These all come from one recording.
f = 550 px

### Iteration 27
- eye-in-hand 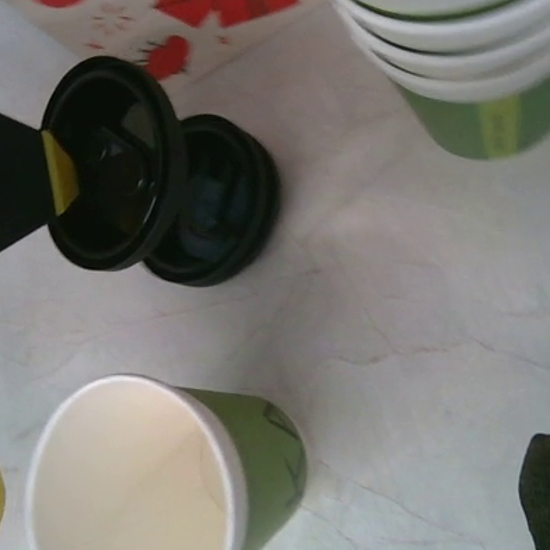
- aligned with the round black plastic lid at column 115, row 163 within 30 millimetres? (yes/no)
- no

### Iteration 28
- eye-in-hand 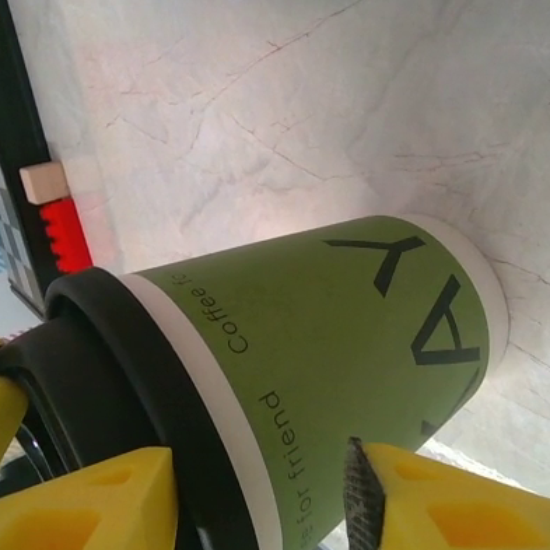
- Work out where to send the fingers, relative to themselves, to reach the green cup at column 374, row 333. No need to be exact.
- 25 millimetres to the right; 4 millimetres up; 36 millimetres forward

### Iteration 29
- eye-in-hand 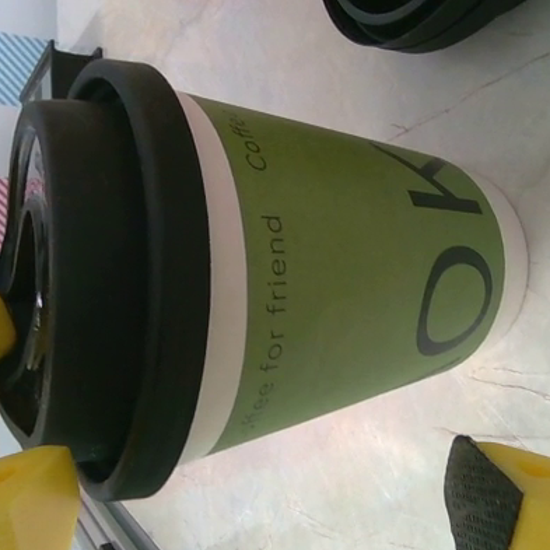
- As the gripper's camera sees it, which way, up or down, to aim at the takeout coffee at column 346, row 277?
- up

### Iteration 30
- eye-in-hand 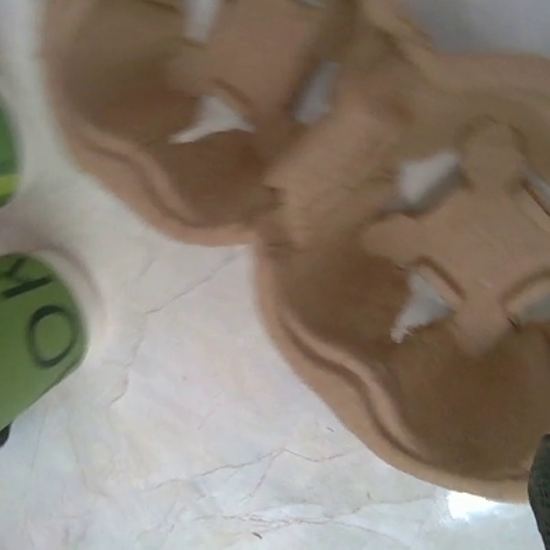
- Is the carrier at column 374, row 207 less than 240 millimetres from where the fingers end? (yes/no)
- yes
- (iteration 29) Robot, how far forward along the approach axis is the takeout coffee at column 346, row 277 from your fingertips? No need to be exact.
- approximately 25 millimetres
